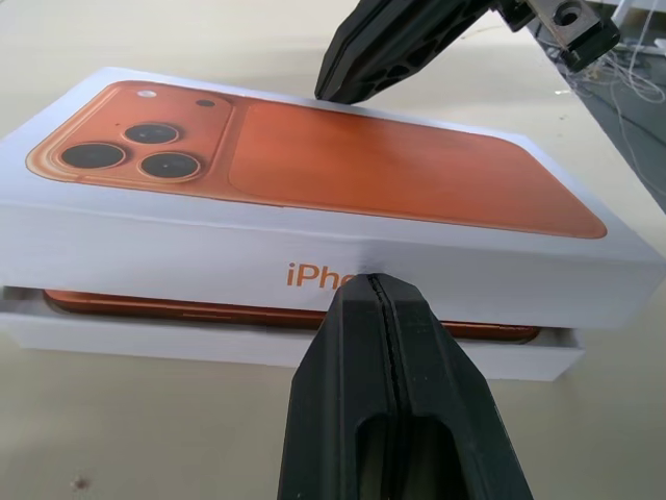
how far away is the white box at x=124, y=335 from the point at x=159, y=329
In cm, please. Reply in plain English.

The distance of the point at x=159, y=329 from the white box at x=124, y=335 is about 1.1cm.

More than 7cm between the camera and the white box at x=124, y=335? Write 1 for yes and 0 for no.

1

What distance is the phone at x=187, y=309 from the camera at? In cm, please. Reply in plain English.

Seen from the camera, the phone at x=187, y=309 lies at a depth of 10.4cm.

